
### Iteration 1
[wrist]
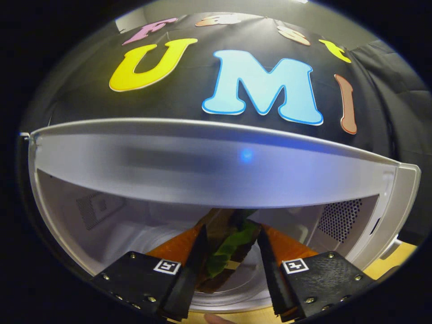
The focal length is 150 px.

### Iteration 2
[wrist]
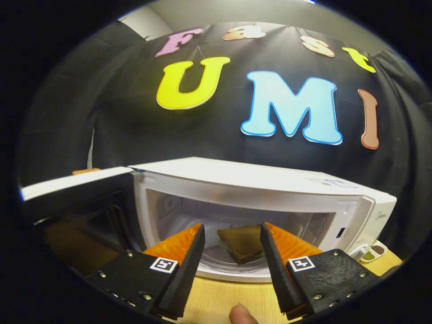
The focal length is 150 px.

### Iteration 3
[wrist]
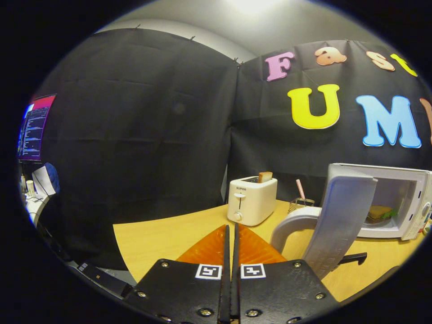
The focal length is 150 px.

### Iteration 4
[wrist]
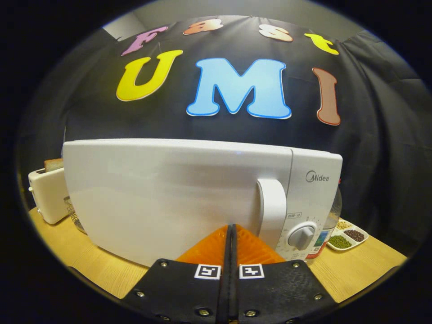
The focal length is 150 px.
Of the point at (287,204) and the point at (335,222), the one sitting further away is the point at (335,222).
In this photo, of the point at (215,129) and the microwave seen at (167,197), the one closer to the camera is the microwave seen at (167,197).
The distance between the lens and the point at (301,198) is 125 millimetres.
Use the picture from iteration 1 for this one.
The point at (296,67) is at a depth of 341 millimetres.
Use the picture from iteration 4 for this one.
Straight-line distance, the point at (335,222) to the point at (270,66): 578 millimetres.
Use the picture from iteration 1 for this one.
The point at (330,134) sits 355 millimetres from the camera.
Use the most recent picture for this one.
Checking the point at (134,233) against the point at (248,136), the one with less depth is the point at (134,233).
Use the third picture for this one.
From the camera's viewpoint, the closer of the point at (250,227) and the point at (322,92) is the point at (250,227).
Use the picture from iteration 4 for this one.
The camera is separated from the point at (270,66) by 412 millimetres.
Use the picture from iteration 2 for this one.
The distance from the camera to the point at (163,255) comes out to 80 millimetres.
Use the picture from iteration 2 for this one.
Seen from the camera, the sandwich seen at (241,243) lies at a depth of 232 millimetres.
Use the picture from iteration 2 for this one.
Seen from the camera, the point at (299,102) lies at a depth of 393 millimetres.
